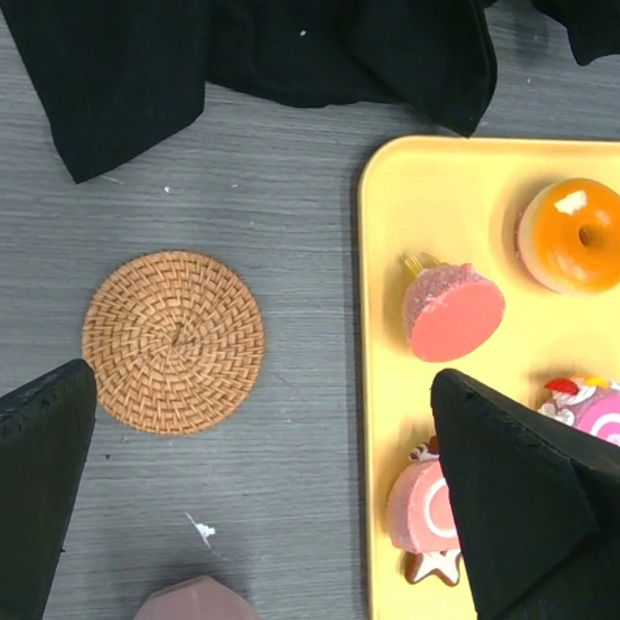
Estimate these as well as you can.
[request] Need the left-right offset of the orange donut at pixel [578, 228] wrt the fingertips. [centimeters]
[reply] 17.8 to the right
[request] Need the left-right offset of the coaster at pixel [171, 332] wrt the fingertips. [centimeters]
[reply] 4.9 to the left
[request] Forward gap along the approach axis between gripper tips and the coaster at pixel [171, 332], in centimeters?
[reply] 10.1
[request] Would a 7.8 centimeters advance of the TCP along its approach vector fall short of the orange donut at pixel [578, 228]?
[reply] Yep.
